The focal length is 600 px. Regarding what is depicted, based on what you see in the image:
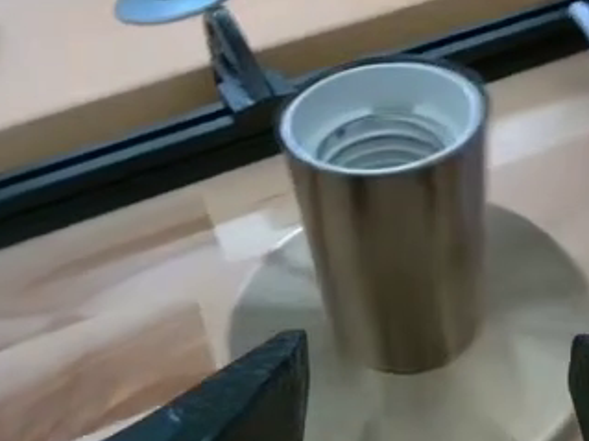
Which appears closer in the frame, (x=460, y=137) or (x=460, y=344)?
(x=460, y=137)

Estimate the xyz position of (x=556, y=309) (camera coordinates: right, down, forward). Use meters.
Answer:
(0.072, 0.024, 0.155)

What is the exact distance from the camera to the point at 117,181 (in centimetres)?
22.7

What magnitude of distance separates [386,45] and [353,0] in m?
0.03

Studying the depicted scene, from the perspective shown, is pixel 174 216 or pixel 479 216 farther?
pixel 174 216

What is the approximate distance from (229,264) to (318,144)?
0.09 metres

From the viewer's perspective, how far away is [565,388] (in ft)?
0.45

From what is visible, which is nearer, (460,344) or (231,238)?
(460,344)

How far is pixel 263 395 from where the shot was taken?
0.08 meters

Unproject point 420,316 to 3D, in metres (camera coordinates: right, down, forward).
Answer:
(0.029, 0.022, 0.133)

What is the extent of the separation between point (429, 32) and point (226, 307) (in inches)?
8.27

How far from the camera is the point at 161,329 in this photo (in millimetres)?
183

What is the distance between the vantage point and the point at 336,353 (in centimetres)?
15.7

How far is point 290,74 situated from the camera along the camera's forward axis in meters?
0.32

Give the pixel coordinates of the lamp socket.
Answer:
(388, 224)

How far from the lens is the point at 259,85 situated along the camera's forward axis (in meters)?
0.23

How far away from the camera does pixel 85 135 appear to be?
30.3cm

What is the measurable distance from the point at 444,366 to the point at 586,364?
61 mm
